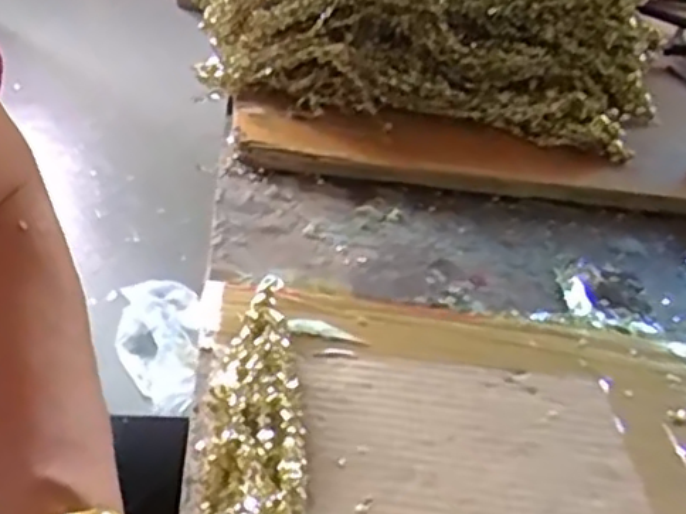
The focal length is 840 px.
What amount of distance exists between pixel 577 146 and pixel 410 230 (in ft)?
0.554

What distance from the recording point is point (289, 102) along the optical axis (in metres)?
0.634

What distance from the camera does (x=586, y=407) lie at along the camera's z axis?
1.490ft

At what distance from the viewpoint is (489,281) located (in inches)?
21.01

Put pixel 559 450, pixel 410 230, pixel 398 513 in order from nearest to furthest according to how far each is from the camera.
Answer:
1. pixel 398 513
2. pixel 559 450
3. pixel 410 230

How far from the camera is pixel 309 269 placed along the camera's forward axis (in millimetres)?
513

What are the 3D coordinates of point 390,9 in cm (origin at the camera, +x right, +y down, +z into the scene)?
(3.4, -18.4, 62.5)

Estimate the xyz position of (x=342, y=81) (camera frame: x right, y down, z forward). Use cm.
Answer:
(-0.1, -13.2, 63.1)

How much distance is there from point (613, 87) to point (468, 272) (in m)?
0.249

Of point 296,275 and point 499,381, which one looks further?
point 296,275

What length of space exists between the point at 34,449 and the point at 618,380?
30.8cm

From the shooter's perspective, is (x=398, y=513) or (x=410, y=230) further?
(x=410, y=230)

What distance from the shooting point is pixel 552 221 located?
60.3 cm

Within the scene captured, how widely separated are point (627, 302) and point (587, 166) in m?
0.130

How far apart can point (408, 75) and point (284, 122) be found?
105mm

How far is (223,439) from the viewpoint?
0.383 metres

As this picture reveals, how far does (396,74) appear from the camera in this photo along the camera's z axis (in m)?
0.637

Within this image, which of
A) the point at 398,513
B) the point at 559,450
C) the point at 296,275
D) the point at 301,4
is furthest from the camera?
the point at 301,4

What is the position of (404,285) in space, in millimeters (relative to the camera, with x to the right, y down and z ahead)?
(35, 16, 514)

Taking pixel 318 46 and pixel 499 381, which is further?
pixel 318 46

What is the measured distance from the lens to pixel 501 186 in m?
0.609

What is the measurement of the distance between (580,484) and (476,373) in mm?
72

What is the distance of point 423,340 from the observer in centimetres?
46.7
